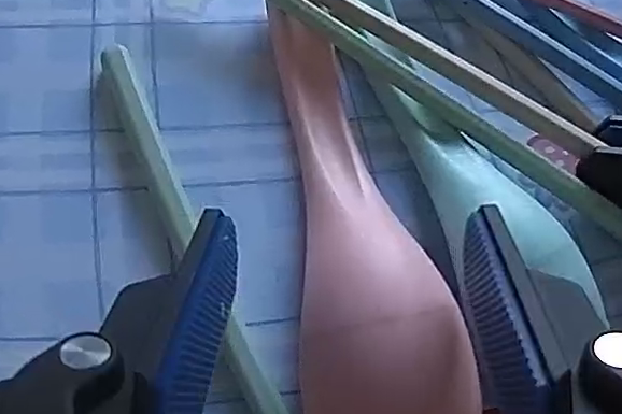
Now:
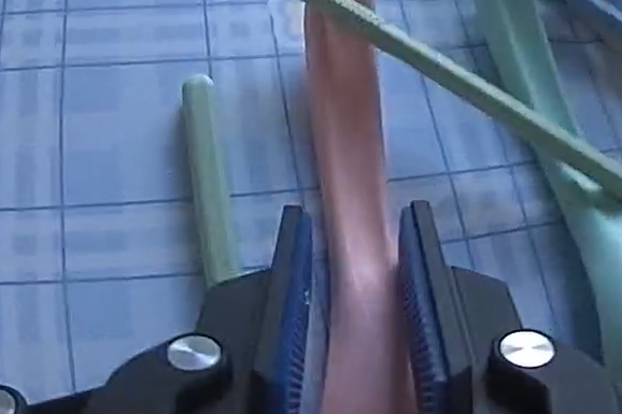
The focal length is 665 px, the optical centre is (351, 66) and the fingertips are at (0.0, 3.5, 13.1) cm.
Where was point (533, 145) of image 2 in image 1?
[382, 102]
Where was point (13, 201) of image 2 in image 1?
out of view
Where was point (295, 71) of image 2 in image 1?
[166, 36]
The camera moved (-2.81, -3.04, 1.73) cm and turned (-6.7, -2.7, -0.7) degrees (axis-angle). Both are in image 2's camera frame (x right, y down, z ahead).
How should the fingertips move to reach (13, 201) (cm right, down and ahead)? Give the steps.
Same point in image 1: out of view, so can't triangulate
Estimated depth ~ 12.4 cm
Right of the camera ~ -7.1 cm
Down from the camera ~ 2.8 cm
Offset = (right, down, depth) - fingertips = (-7.1, 2.8, 12.4) - (0.0, 3.5, 13.1) = (-7.1, -0.7, -0.7) cm
Would closing now pinch that exact spot? no
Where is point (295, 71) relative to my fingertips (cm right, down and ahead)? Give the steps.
Same point in image 1: (166, 36)
Lens distortion: small
Corrected for the turn = (166, 36) rotated by (6.7, 2.7, 0.7) degrees = (198, -44)
Parallax in y = -44 - 71 = -115 px
Pixels from centre = -44 - 66 = -110 px
Depth = (focal length * move down - pixels from centre * move ahead) / parallax = (665 * (-3.04) - (-110) * 1.73) / (-115) = (-2021.6 - (-190.3)) / (-115) = -1831.3 / (-115) = 15.9 cm
Right of the camera = (x - centre x) * depth / focal length = (295 - 351) * 15.9 / 665 = -1.3 cm
Down from the camera = (y - centre y) * depth / focal length = (71 - 66) * 15.9 / 665 = 0.1 cm
Offset = (right, down, depth) - fingertips = (-1.3, 0.1, 15.9) - (0.0, 3.5, 13.1) = (-1.3, -3.4, 2.8) cm
Would closing now pinch that exact spot? no
